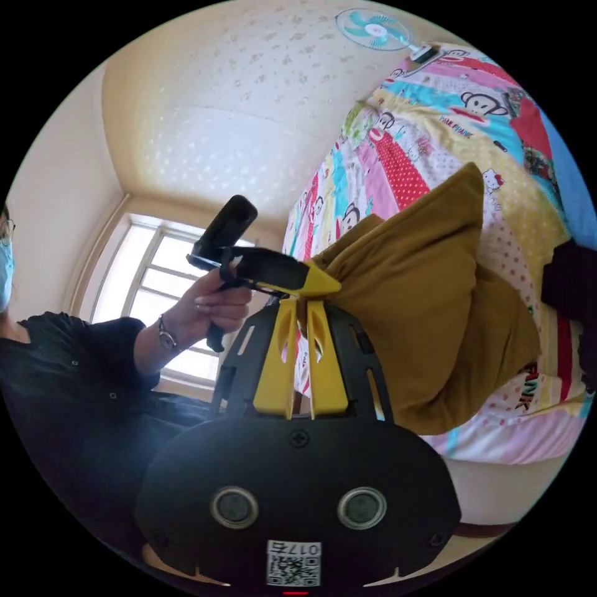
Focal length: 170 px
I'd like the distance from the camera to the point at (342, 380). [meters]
Approximately 0.067 m
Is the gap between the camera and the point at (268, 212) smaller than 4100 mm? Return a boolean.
True
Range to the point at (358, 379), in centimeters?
Approximately 6.7 cm
